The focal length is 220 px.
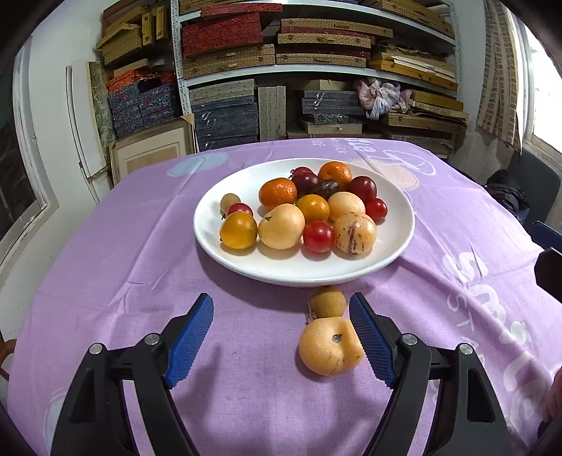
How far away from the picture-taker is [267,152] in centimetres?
50.1

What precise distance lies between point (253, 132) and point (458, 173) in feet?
3.689

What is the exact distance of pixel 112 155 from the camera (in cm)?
102.8

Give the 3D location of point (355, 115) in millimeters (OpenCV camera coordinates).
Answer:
(450, -753, 1116)

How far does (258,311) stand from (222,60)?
1.278 meters

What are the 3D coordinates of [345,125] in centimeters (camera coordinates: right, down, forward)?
(39.0, -68.9, 114.8)

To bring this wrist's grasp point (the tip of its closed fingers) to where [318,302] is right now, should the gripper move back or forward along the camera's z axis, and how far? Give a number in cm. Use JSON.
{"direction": "forward", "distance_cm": 2.5}

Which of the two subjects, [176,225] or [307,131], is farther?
[307,131]

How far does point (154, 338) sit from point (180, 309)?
120mm

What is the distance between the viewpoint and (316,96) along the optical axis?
3.452ft

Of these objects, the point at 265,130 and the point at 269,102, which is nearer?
the point at 269,102

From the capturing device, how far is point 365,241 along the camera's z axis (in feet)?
0.613

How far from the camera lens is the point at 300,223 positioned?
0.654 ft

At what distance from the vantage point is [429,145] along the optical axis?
43.87 inches

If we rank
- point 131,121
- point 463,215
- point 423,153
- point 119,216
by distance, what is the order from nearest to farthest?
point 463,215 < point 119,216 < point 423,153 < point 131,121

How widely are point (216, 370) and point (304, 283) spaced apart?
9.4 cm

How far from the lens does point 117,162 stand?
1.055 meters

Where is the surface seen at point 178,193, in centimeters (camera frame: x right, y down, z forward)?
(-19.3, -8.6, 36.7)

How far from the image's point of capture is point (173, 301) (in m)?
0.185

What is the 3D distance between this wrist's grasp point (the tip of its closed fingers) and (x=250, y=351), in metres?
0.059

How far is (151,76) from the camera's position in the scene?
1043 mm

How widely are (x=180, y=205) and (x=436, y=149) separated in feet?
5.182

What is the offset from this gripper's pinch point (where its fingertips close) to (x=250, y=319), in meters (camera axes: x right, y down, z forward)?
(-0.026, 0.032, 0.039)

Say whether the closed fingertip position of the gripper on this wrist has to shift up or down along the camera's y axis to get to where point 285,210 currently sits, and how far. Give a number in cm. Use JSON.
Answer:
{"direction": "up", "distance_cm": 6.1}

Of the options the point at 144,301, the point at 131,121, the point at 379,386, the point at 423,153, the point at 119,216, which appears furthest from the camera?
the point at 131,121

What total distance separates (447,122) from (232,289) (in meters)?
1.639
